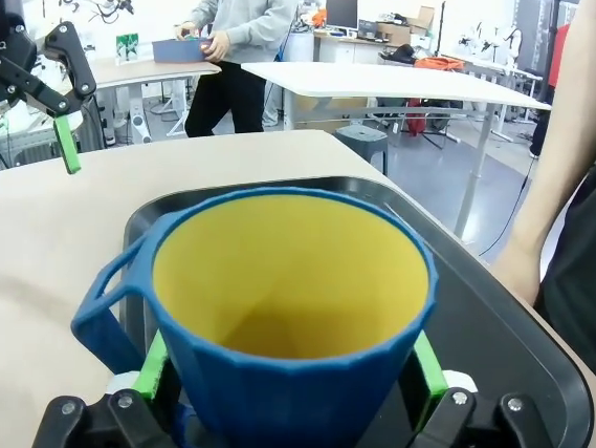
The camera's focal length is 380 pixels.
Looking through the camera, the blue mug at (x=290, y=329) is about 14.9 centimetres away.
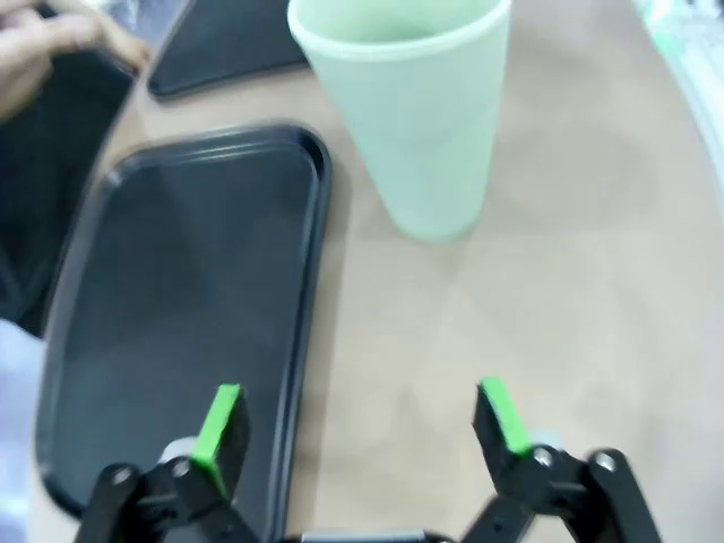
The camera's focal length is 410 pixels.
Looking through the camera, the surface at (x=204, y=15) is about 43.9 centimetres away.
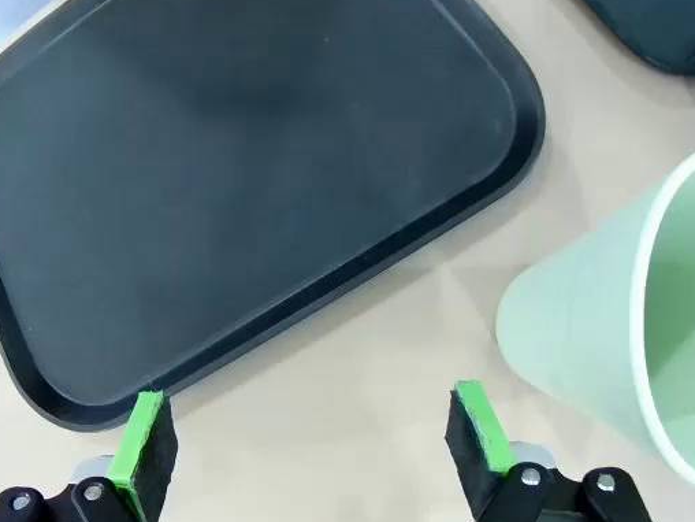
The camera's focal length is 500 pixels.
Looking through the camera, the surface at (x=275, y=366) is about 24.8 centimetres away.
